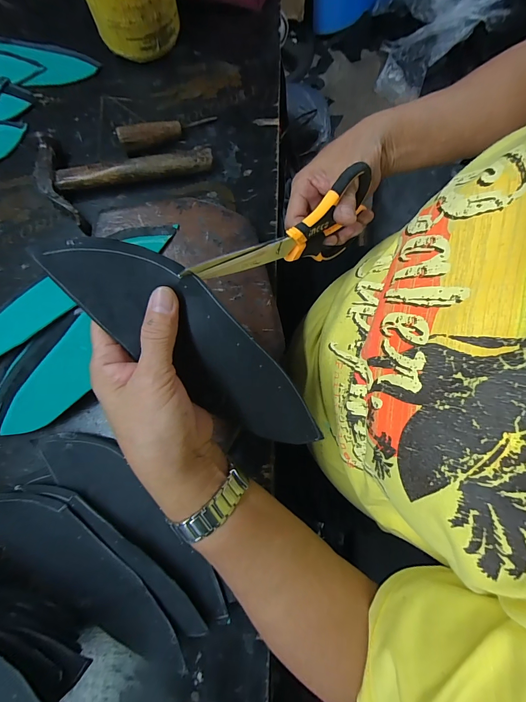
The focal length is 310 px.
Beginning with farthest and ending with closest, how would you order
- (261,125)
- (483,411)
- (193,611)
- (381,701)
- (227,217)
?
1. (261,125)
2. (227,217)
3. (193,611)
4. (381,701)
5. (483,411)

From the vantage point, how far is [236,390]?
229mm

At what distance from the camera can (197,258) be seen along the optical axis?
32.0cm

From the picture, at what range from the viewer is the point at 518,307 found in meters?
0.154

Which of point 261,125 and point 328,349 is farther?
point 261,125

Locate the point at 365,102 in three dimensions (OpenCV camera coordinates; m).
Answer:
(0.409, -0.992, 1.252)

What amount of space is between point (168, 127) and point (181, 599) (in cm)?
46.5

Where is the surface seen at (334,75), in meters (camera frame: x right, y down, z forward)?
(0.287, -1.111, 1.265)

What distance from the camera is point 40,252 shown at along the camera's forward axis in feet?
0.593

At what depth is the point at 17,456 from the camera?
0.986 feet

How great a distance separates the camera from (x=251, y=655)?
0.269 m

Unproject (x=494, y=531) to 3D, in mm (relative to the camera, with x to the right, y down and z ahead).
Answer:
(107, 83, 145)

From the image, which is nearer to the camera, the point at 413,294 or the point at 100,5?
the point at 413,294

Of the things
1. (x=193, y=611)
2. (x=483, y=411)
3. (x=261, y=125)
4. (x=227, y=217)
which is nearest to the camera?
(x=483, y=411)

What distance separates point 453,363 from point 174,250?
0.269 metres

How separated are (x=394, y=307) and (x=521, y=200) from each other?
0.085 m

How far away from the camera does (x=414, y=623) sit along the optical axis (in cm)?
18.8

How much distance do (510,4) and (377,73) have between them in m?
0.420

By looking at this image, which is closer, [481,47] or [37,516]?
[37,516]

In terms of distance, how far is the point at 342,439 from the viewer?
275 millimetres

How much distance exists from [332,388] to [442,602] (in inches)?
6.18

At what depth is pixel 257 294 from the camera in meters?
0.313

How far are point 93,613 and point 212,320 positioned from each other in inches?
10.95
